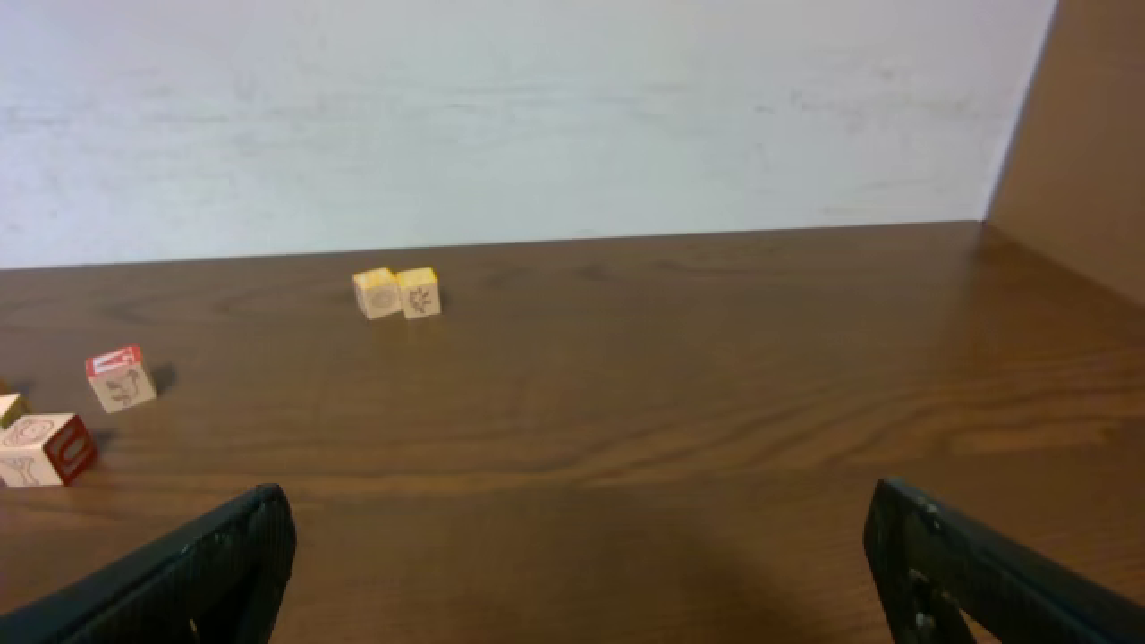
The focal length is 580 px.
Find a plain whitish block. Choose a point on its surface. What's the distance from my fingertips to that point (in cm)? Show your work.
Where the fingertips would meet: at (566, 532), depth ≈ 9.5 cm
Plain whitish block: at (45, 440), depth ≈ 31.3 cm
Forward = object depth − fingertip depth = 31.3 − 9.5 = 21.8 cm
Right of the fingertips ≈ -28.4 cm
Down from the fingertips ≈ 3.1 cm
Distance = √(forward² + right² + down²) = √(21.8² + (-28.4)² + 3.1²) = 35.9 cm
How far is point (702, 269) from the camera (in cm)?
53.3
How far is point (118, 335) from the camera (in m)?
0.46
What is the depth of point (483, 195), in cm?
56.5
